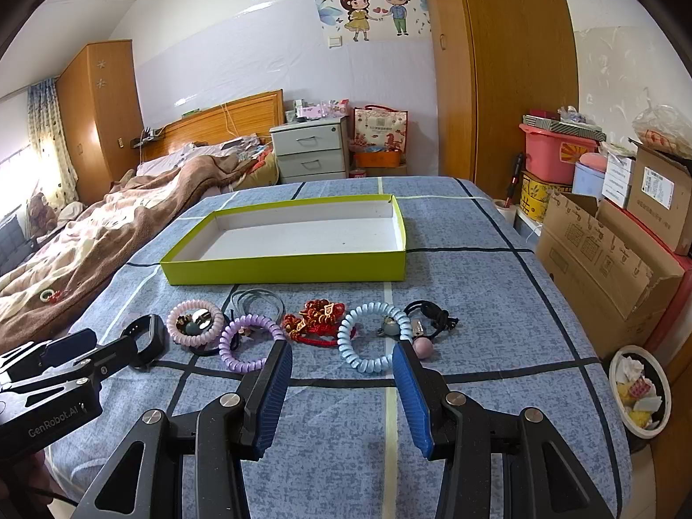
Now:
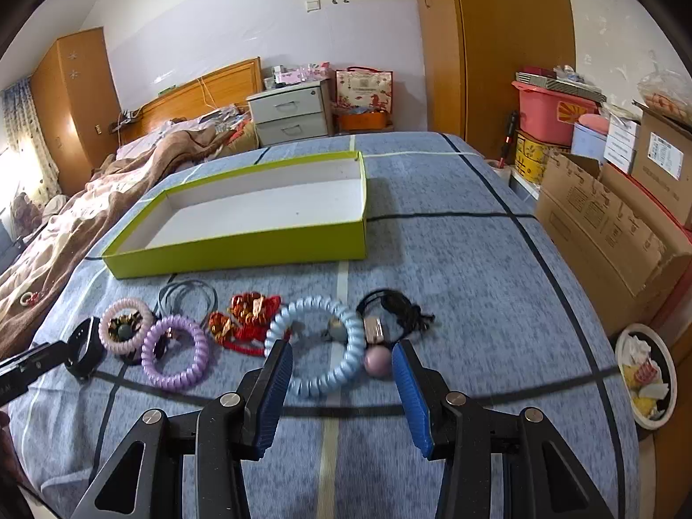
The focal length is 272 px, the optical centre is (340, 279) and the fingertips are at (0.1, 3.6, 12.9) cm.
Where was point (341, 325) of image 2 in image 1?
[395, 323]
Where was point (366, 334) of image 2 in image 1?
[412, 330]
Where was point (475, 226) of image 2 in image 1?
[485, 258]
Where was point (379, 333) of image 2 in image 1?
[420, 330]
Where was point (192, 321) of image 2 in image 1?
[270, 319]
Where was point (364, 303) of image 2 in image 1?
[407, 310]
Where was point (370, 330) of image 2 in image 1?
[414, 328]
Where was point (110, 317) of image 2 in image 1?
[178, 315]
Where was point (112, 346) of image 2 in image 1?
[183, 339]
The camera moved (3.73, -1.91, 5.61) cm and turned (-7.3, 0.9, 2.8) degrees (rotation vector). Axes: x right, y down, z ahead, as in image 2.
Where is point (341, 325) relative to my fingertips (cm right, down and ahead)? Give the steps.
In image 1: (395, 323)
Lens distortion: small
Without the rotation = (395, 323) rotated by (7.3, -0.9, -2.8) degrees = (391, 285)
Shift in x = 391 - 341 = 50 px
Pixels from centre = 391 - 340 = 51 px
Depth = (focal length * move right - pixels from centre * move ahead) / shift = (272 * 3.73 - 51 * 5.61) / 50 = (1014.56 - 286.11) / 50 = 728.45 / 50 = 14.6 cm
Right of the camera = (x - centre x) * depth / focal length = (341 - 340) * 14.6 / 272 = 0.1 cm
Down from the camera = (y - centre y) * depth / focal length = (325 - 279) * 14.6 / 272 = 2.5 cm
From the fingertips = (right, down, depth) - fingertips = (0.1, 2.5, 14.6) - (0.1, 3.6, 12.9) = (0.0, -1.1, 1.7) cm
Between the fingers? no
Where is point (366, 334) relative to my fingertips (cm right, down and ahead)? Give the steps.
In image 1: (412, 330)
Lens distortion: small
Without the rotation = (412, 330) rotated by (7.3, -0.9, -2.8) degrees = (408, 291)
Shift in y = 291 - 334 = -43 px
Pixels from centre = 291 - 279 = 12 px
Depth = (focal length * move down - pixels from centre * move ahead) / shift = (272 * (-1.91) - 12 * 5.61) / (-43) = (-519.52 - 67.32) / (-43) = -586.84 / (-43) = 13.6 cm
Right of the camera = (x - centre x) * depth / focal length = (366 - 340) * 13.6 / 272 = 1.3 cm
Down from the camera = (y - centre y) * depth / focal length = (334 - 279) * 13.6 / 272 = 2.8 cm
From the fingertips = (right, down, depth) - fingertips = (1.3, 2.8, 13.6) - (0.1, 3.6, 12.9) = (1.2, -0.8, 0.7) cm
Between the fingers? maybe
